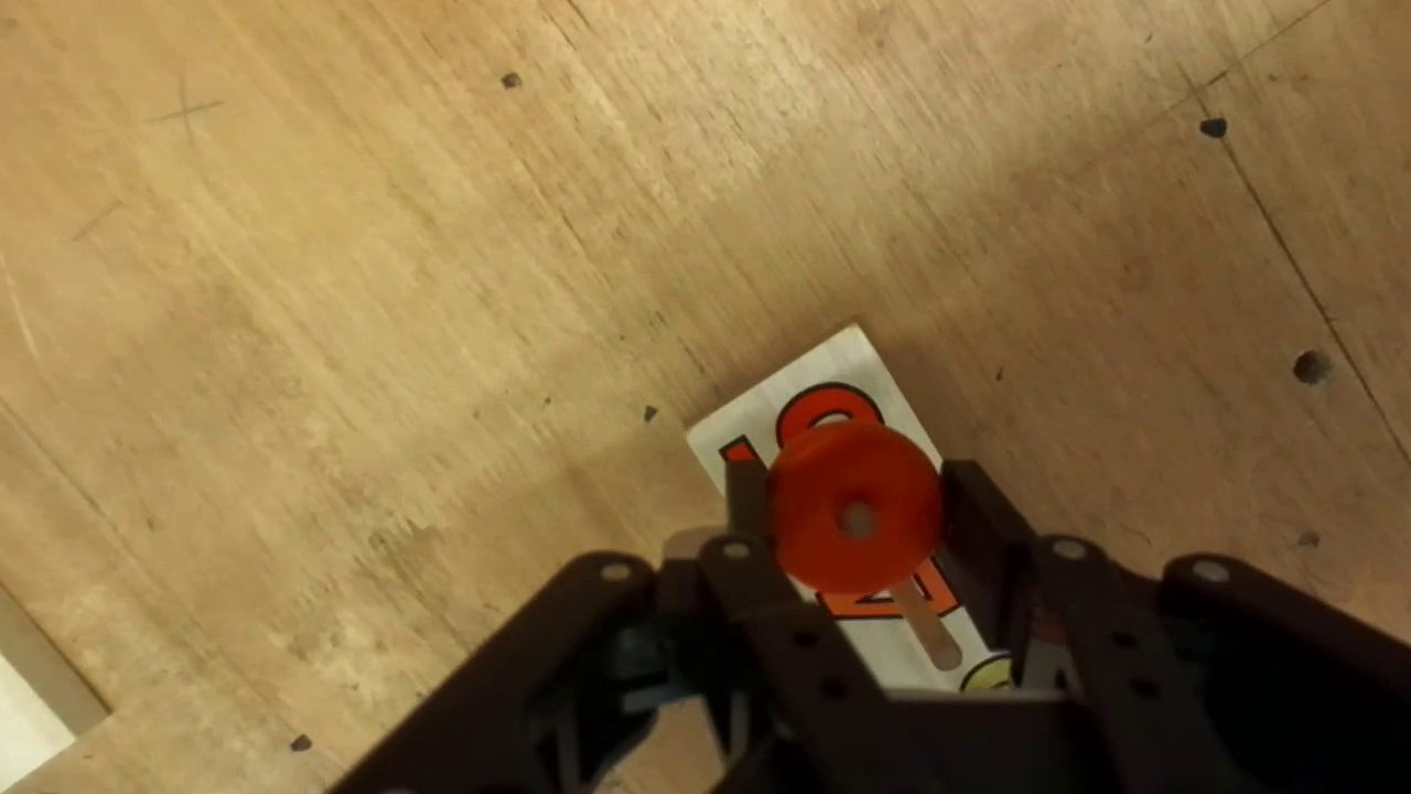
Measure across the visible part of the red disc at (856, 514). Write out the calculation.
True span: about 3.5 cm
Opposite edges: (851, 421), (861, 594)
Span in pixels = sqrt((861 - 851)^2 + (594 - 421)^2) = 173 px
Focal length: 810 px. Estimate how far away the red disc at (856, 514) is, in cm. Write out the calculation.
Depth = focal length * true span / span in pixels = 810 * 3.5 / 173 = 16.4 cm
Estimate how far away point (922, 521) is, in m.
0.161
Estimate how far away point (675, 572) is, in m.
0.128
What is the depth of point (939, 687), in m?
0.230
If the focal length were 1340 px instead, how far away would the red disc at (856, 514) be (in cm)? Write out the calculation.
Depth = focal length * true span / span in pixels = 1340 * 3.5 / 173 = 27.1 cm
